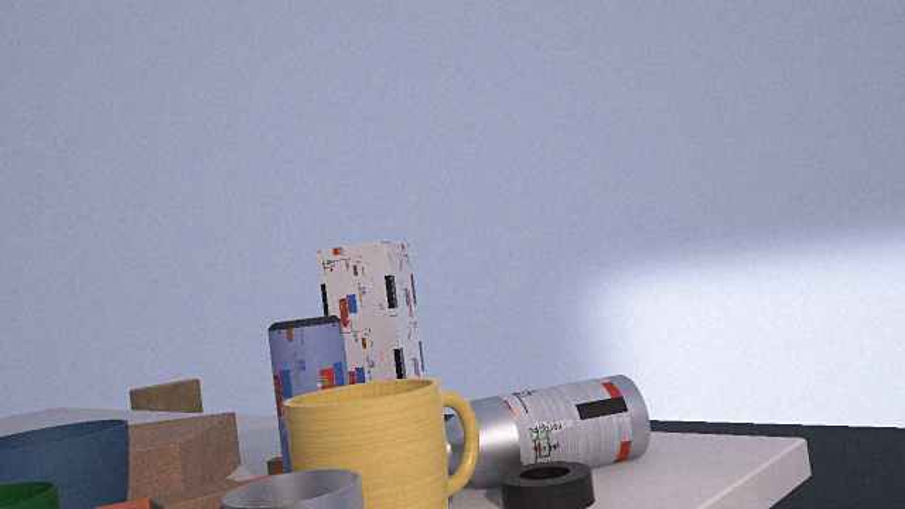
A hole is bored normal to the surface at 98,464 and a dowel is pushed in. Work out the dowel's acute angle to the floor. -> 4°
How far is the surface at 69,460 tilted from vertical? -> 3°
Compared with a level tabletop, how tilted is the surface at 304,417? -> 90°
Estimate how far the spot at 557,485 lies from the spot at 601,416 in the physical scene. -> 93 millimetres
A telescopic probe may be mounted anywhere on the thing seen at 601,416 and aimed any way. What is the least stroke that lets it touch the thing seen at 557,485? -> 4 millimetres
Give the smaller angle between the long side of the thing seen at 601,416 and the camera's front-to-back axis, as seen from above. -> 72°
